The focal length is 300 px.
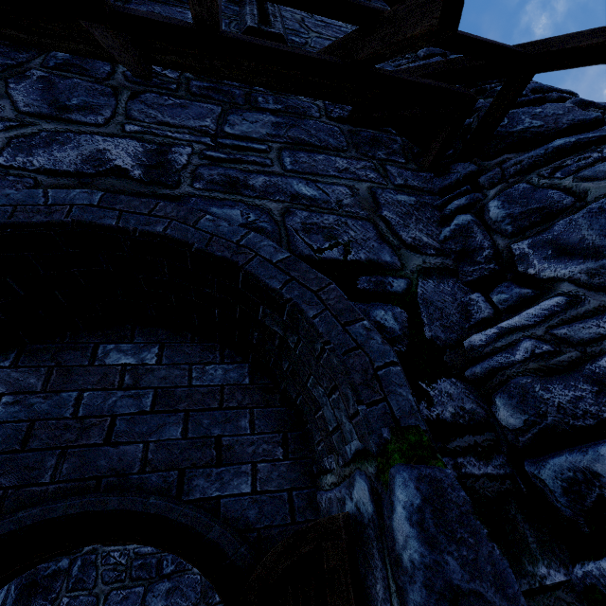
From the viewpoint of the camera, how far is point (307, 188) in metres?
2.41

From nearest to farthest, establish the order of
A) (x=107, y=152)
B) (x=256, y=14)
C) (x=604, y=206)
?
(x=604, y=206) → (x=107, y=152) → (x=256, y=14)

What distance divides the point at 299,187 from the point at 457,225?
4.20 feet

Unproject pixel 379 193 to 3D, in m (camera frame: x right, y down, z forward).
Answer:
(0.66, -0.94, 2.61)

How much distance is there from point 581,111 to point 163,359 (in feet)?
13.7

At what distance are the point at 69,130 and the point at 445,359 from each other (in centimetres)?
299

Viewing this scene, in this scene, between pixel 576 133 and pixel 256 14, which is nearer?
pixel 576 133

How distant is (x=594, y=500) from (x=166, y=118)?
11.8 feet

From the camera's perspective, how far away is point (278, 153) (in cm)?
262

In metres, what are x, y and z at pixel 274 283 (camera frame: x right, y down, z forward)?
(-0.16, -0.11, 1.68)

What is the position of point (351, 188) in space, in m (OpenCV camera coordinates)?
(0.41, -0.96, 2.55)

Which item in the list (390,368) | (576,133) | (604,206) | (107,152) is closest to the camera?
(390,368)

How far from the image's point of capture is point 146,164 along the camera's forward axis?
2.15 meters

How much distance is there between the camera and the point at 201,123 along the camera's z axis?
8.61ft

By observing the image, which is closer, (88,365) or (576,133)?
(88,365)

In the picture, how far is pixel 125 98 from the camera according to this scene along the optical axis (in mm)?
2582

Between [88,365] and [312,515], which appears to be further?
[88,365]

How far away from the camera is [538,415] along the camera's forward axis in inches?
56.3

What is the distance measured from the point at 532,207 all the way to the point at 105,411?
10.8 feet

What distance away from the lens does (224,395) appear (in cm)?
234

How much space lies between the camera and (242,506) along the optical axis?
197 cm

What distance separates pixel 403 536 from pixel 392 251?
166cm

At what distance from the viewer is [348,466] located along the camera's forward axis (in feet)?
5.19
